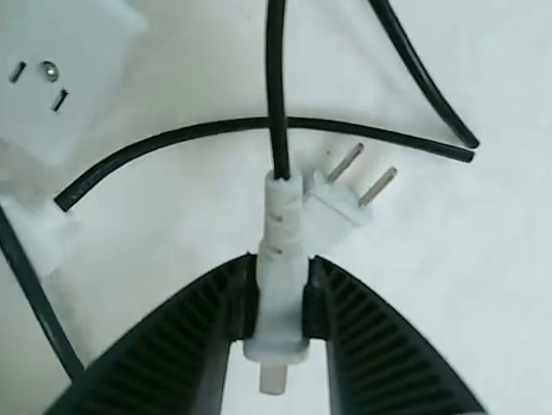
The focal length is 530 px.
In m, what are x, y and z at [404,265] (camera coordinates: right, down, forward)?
(0.043, 0.020, 0.178)

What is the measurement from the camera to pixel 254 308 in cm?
12.6

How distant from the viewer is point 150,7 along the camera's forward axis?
15.1 centimetres

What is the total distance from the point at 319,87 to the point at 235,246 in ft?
0.192

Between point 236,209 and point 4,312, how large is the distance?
7.5cm

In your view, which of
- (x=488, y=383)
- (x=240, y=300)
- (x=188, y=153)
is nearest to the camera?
(x=240, y=300)

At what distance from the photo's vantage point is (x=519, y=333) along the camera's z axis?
0.611 ft

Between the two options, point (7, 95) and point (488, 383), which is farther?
point (488, 383)

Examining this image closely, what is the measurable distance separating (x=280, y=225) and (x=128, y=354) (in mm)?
43

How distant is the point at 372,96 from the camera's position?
15.8 cm

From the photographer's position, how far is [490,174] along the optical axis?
0.543 feet

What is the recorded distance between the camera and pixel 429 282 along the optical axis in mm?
180

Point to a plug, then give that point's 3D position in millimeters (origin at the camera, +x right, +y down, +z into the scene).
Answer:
(276, 315), at (0, 26, 127)

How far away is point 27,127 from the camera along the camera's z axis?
5.71 inches

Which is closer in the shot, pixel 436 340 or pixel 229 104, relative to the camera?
pixel 229 104

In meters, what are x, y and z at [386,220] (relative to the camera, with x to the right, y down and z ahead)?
(0.036, 0.004, 0.172)

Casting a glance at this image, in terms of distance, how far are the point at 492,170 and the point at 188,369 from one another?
11.6 cm

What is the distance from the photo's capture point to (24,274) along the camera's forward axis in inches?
6.19
